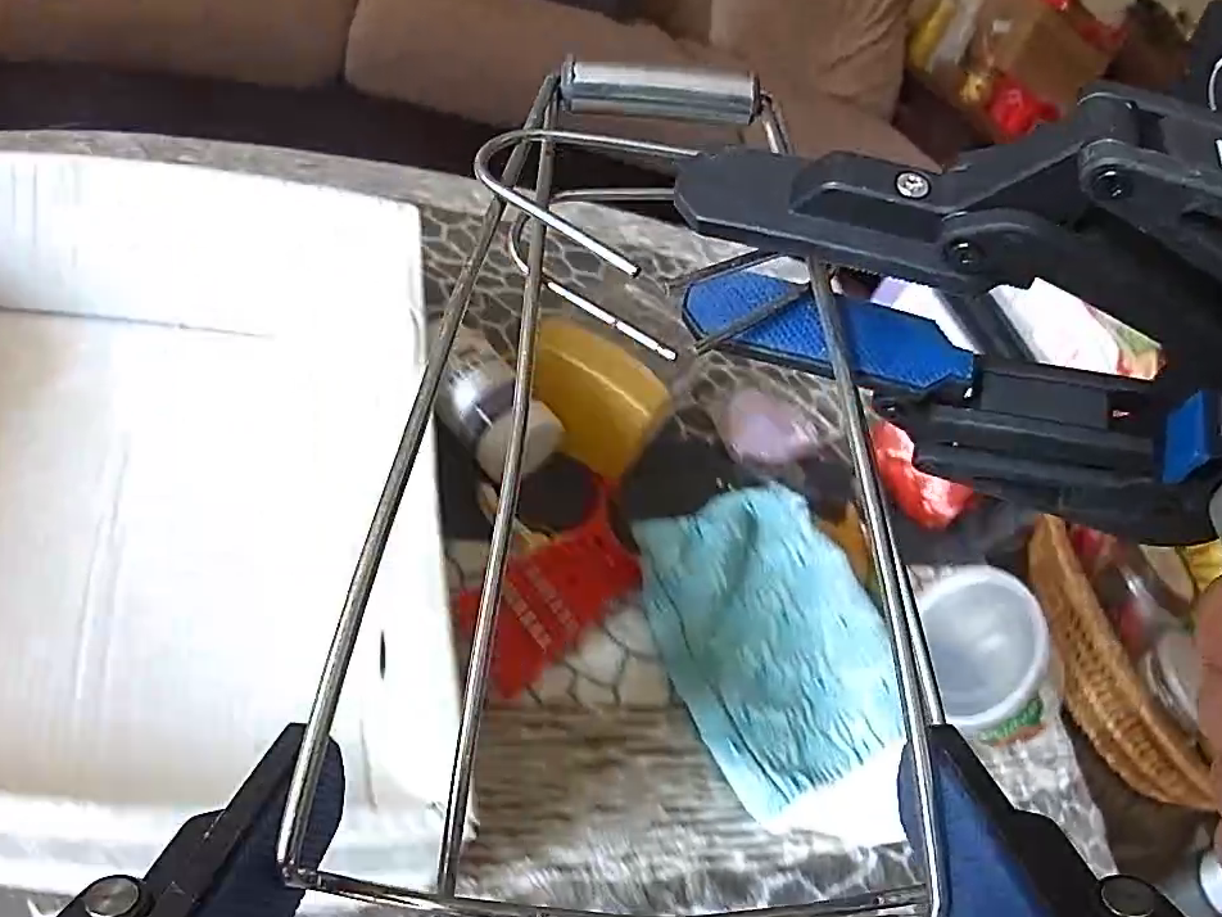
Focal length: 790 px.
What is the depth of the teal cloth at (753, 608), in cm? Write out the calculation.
Actual size ≈ 15.2 cm
Edge pixels: (701, 512), (844, 774)
Size in the image = √((844 − 701)² + (774 − 512)²) = 298 px
Depth = focal length × actual size / size in the image = 790 × 15.2 / 298 = 40.3 cm
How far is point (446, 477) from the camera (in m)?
0.409
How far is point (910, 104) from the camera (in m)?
1.569
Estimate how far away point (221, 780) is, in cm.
26.1
